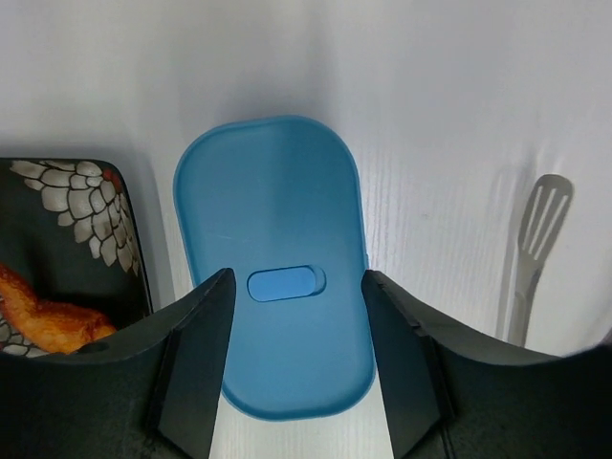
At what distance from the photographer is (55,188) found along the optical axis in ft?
0.773

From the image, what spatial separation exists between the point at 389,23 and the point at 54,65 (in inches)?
8.23

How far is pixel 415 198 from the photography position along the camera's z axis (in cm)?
25.4

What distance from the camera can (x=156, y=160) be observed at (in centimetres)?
24.6

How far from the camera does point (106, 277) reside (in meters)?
0.257

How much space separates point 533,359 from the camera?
0.067m

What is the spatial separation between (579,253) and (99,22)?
35.4 cm

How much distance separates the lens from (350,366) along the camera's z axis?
0.232 m

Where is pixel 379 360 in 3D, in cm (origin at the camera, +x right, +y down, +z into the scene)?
(2.5, 4.4, 12.9)

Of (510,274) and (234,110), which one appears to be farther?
(510,274)

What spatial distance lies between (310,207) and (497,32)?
0.160m

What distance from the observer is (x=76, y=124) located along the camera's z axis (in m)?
0.239

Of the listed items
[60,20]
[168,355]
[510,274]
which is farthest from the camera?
[510,274]

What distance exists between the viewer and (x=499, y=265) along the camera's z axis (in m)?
0.267

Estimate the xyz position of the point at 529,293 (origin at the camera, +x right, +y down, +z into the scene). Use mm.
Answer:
(164, 44, 273)

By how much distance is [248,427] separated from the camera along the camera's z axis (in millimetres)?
305

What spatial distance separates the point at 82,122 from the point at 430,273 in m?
0.257

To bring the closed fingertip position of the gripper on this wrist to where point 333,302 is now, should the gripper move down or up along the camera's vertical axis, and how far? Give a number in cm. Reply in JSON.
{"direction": "down", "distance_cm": 2.2}

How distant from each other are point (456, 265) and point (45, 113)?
295 millimetres

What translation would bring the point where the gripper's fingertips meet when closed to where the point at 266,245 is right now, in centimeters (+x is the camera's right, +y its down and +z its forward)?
(-2.1, -1.2, 6.2)

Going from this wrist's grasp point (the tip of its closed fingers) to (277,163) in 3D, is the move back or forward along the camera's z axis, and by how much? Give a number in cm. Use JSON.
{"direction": "forward", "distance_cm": 5.0}

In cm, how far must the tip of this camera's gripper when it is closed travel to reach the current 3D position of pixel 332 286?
7.2

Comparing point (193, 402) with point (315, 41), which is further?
point (315, 41)

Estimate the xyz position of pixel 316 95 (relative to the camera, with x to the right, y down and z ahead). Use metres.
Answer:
(0.005, -0.087, 0.235)

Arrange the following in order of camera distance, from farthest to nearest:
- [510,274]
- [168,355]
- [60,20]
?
[510,274] → [60,20] → [168,355]

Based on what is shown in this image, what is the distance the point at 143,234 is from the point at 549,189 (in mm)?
281

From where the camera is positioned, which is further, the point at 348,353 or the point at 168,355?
the point at 348,353
